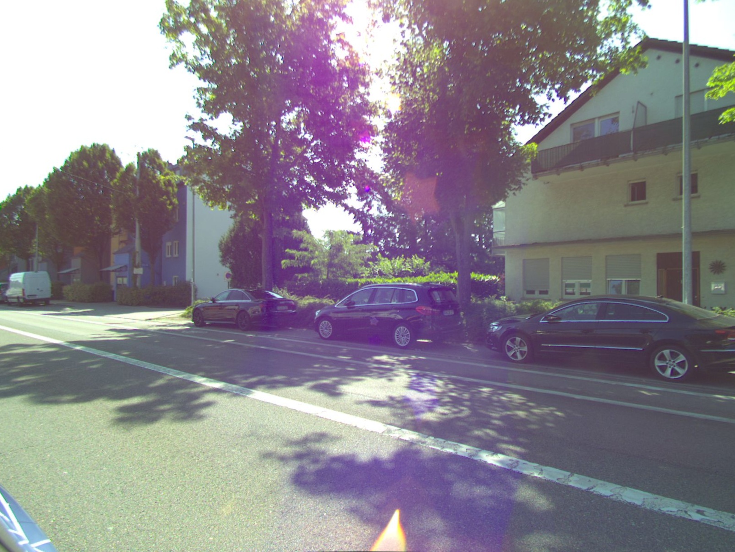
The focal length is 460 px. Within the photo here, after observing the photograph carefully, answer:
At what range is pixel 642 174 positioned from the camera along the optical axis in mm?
16992

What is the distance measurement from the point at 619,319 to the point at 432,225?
99.9 feet

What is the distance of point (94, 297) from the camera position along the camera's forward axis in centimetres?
3781

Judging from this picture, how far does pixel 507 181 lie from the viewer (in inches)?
482

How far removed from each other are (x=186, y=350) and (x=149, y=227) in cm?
2471

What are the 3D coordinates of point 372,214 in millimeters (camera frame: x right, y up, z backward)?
(435, 4877, -37590)

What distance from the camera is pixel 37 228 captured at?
174 ft

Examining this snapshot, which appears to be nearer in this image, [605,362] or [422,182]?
[605,362]

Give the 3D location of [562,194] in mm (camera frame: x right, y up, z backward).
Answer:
(8194, 3334, -19289)

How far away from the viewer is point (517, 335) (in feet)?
30.9

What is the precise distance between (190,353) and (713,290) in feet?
53.2

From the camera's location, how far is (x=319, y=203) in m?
20.1

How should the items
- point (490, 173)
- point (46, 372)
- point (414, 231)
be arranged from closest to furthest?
point (46, 372)
point (490, 173)
point (414, 231)

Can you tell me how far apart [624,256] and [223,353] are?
1516 cm

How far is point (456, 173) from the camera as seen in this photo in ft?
41.1

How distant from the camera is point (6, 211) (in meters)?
52.4

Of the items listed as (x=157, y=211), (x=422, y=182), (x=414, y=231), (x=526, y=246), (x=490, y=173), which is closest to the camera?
(x=490, y=173)

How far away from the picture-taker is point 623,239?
16349 millimetres

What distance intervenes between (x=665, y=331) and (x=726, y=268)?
32.8 feet

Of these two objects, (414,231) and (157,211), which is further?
(414,231)

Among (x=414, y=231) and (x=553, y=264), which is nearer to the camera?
(x=553, y=264)

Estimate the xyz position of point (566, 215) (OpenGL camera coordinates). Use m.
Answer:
(8.30, 2.44, -19.16)

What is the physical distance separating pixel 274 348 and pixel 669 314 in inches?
326
